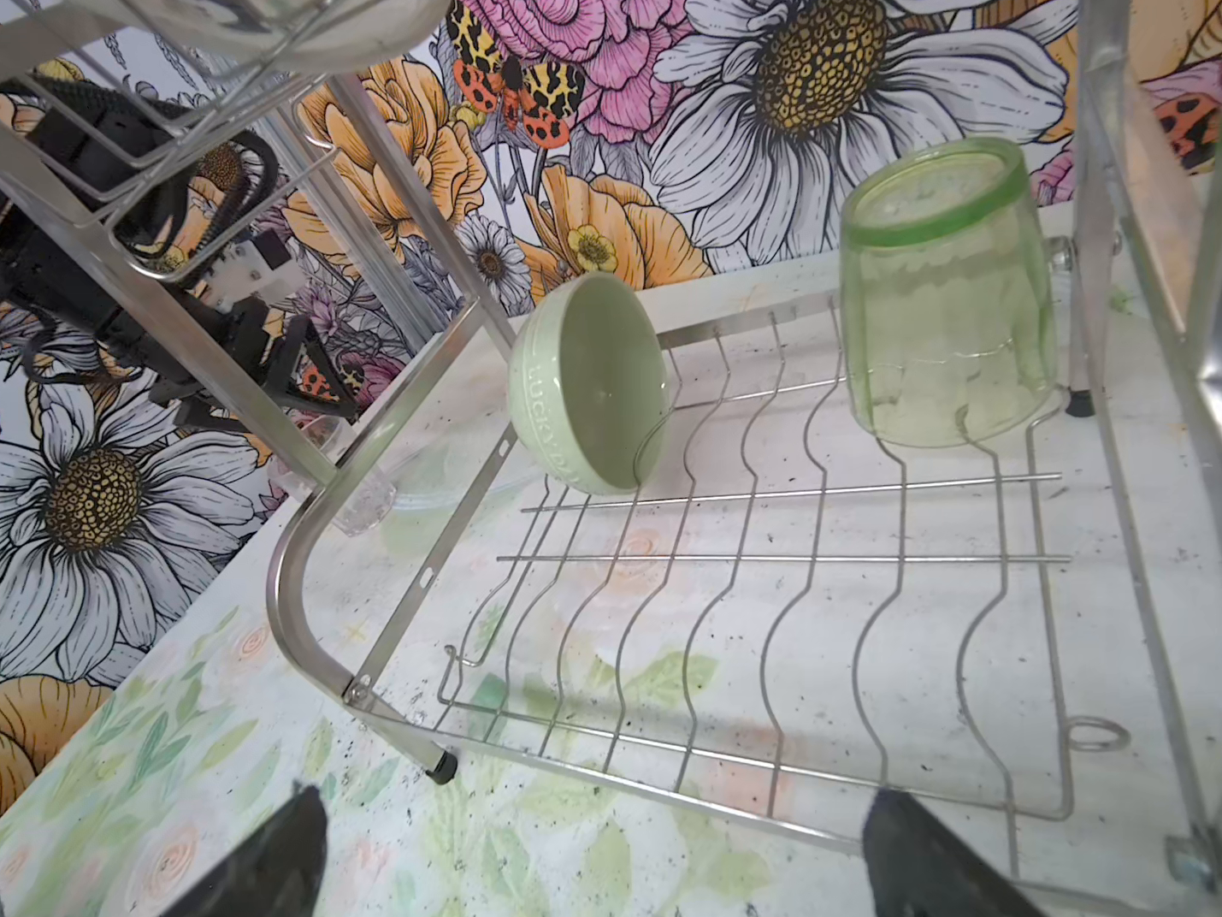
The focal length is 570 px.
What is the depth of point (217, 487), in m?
0.717
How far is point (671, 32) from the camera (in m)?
0.472
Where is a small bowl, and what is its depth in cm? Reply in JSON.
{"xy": [616, 398], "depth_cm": 35.6}
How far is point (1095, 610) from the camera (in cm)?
23.2
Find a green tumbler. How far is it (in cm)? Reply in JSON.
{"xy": [947, 287], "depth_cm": 21.2}
